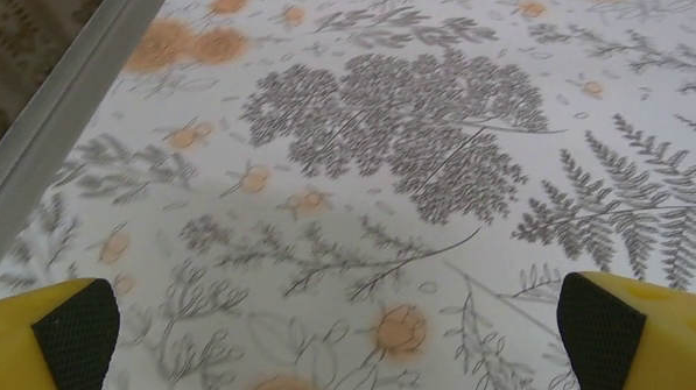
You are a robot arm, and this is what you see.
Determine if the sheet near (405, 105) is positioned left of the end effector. No
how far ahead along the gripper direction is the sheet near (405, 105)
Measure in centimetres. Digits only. 15.2
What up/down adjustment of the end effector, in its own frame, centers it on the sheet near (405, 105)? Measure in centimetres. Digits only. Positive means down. 2.1
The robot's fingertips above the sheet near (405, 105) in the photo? No
